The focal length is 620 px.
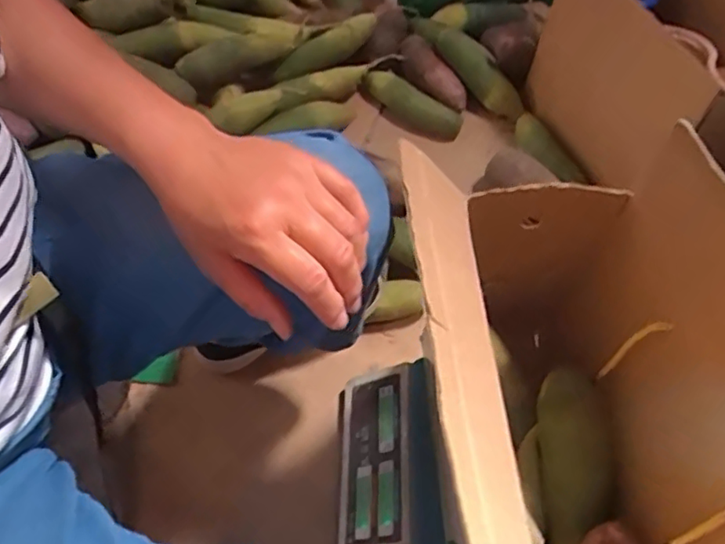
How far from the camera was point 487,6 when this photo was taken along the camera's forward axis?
1152 millimetres

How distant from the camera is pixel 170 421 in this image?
2.561ft

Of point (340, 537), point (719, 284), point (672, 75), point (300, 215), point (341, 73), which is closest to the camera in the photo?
point (300, 215)

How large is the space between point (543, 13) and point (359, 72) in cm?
36.2

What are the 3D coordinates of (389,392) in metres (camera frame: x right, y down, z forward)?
(0.031, 0.141, 0.720)

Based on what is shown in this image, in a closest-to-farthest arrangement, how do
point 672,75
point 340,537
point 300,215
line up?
point 300,215 → point 340,537 → point 672,75

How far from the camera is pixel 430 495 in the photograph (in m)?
0.630

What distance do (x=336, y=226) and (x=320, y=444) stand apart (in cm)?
47.9

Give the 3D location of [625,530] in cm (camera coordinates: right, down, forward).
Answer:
(21.1, 20.8, 49.6)

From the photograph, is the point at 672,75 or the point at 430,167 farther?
the point at 672,75

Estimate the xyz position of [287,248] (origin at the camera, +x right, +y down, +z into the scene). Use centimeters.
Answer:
(-3.9, -1.2, 31.8)

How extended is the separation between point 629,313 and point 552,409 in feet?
0.376

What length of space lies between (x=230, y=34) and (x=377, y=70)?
24.8 centimetres

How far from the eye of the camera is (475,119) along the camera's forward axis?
40.68 inches

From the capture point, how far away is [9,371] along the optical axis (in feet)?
1.216

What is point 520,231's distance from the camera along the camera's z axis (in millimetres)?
672

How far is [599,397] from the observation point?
533 mm

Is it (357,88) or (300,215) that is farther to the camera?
(357,88)

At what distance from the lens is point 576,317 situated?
65.0 cm

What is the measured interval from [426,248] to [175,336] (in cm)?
19.8

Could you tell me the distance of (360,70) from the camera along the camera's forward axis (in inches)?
40.68

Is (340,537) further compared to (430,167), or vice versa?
(340,537)

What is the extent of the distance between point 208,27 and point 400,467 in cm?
75.1
